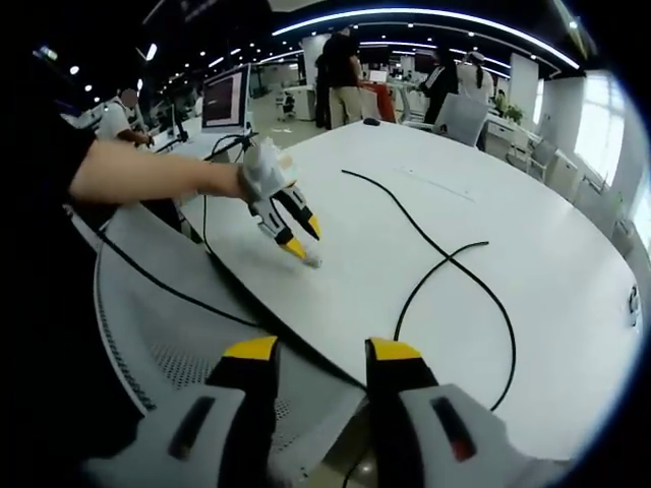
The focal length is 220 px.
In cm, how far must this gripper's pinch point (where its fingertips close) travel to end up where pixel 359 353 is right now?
18.4

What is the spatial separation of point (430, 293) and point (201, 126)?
3.393 ft

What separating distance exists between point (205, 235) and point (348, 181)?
1.367 feet

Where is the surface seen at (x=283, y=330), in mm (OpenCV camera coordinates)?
(-68, 135, 322)

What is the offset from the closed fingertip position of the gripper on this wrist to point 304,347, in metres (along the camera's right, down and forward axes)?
(-0.036, 0.091, 0.175)

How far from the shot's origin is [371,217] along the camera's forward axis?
0.484 metres

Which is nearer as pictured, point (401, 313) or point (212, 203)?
point (401, 313)

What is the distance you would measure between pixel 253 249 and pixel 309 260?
12.8 centimetres

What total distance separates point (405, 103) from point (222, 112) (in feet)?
7.177

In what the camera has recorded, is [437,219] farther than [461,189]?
No

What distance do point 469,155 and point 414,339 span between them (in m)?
0.913

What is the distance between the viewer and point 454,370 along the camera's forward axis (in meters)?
0.237

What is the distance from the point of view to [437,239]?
420 mm

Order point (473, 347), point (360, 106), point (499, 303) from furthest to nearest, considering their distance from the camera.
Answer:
point (360, 106), point (499, 303), point (473, 347)

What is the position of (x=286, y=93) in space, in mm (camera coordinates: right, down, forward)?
(-856, -3336, 3742)

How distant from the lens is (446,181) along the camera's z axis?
58.9 centimetres

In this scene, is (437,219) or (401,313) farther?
(437,219)

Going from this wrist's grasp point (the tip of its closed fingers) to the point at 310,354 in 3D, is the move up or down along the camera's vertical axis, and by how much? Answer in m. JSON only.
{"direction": "down", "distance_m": 0.097}

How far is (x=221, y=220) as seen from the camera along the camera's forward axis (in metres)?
0.520

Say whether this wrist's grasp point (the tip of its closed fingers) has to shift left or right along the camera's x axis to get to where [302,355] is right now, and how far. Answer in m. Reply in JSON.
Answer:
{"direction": "left", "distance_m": 0.038}

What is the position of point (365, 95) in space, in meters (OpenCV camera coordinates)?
(0.414, -1.579, 1.806)

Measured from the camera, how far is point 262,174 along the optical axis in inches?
10.08

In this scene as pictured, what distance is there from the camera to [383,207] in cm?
50.4

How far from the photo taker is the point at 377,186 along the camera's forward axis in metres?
0.572

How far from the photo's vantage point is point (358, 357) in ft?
0.901

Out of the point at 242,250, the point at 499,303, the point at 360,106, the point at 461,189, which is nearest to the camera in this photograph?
the point at 499,303

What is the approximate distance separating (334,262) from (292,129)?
3.871m
